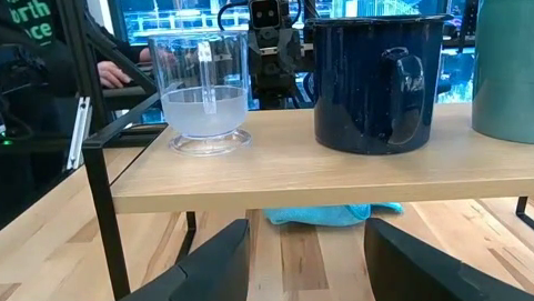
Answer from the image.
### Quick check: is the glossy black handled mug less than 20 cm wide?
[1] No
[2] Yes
2

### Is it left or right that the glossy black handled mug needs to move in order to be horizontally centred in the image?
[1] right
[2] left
2

